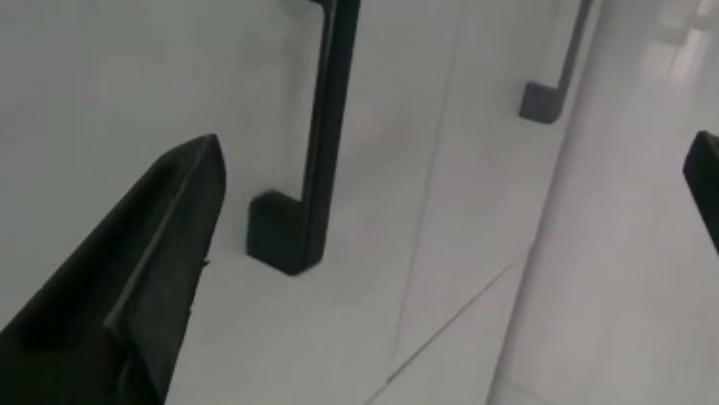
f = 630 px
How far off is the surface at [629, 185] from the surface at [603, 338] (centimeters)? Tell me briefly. The surface at [603, 338] and the surface at [629, 185] are 14.9 cm apart.
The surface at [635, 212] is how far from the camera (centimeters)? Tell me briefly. Measured from the camera, the surface at [635, 212] is 51.6 cm away.
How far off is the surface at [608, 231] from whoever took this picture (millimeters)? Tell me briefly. The depth of the surface at [608, 231] is 534 mm.
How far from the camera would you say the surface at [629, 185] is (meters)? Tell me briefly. The estimated depth of the surface at [629, 185] from the camera is 0.514 m.
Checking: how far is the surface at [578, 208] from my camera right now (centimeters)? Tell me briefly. Measured from the camera, the surface at [578, 208] is 54.7 cm away.
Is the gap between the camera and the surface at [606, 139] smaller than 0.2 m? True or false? False.
